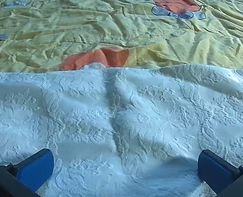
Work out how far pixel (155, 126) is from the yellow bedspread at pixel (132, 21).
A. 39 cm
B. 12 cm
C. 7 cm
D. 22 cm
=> D
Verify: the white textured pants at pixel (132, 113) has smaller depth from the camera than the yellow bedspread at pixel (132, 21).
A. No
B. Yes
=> B
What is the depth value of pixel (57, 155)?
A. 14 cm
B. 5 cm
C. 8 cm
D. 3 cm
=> A
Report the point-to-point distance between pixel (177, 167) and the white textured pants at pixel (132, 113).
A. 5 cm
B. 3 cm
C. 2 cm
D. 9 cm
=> A
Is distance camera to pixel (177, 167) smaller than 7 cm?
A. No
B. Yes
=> A
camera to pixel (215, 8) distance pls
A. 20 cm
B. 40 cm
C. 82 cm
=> B
